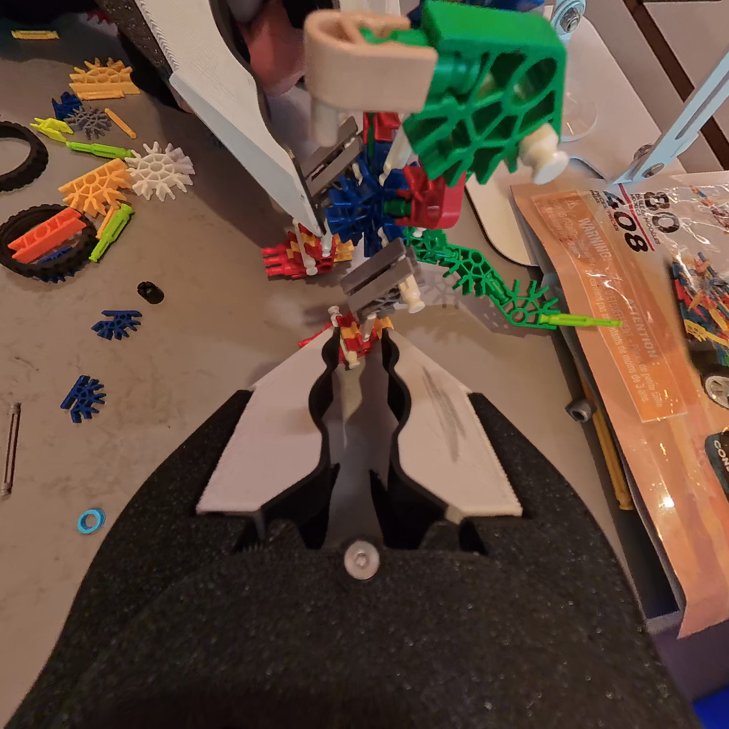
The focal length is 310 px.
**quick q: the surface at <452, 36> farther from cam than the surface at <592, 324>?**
No.

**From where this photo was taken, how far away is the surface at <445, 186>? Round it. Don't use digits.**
Eight centimetres.

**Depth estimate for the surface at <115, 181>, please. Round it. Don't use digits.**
Seventeen centimetres.

